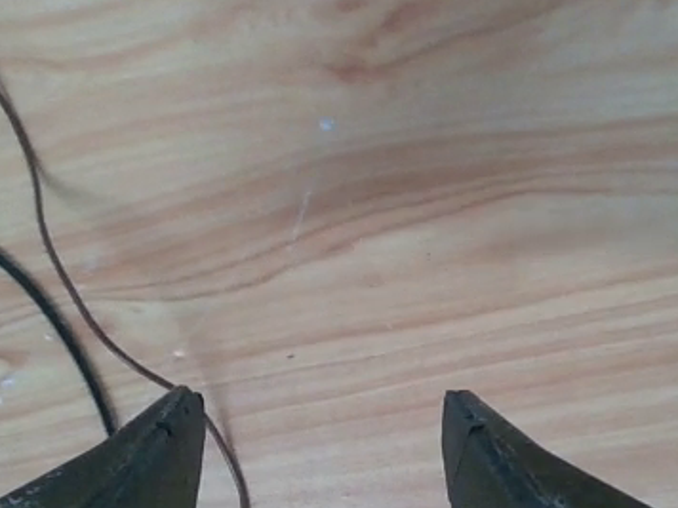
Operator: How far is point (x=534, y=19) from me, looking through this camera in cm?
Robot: Looking through the camera, point (x=534, y=19) is about 17.4cm away.
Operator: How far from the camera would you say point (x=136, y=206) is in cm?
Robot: The camera is separated from point (x=136, y=206) by 19.6cm.
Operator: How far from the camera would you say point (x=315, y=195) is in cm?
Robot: In camera coordinates, point (x=315, y=195) has a depth of 18.7cm.
